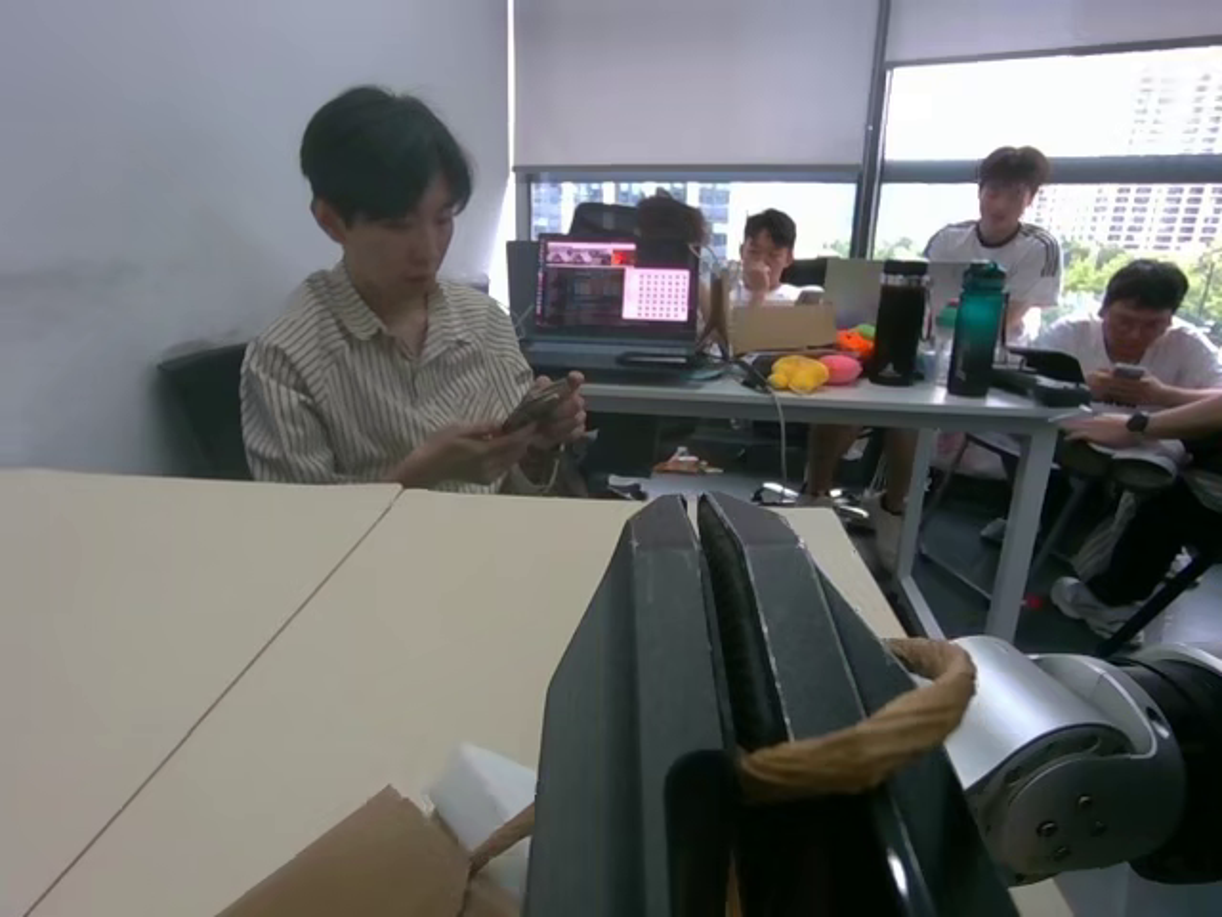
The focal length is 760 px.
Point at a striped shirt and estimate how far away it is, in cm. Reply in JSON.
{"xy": [337, 400], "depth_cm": 99.2}
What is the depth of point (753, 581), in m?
0.072
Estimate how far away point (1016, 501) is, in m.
1.329
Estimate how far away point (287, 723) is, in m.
0.426
